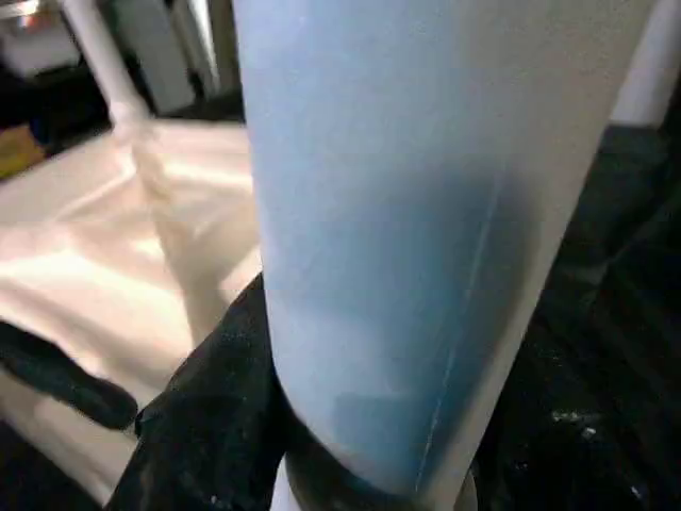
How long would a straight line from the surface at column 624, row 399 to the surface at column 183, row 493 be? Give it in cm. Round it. 21
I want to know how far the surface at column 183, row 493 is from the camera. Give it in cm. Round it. 5
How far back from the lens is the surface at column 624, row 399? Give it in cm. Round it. 19
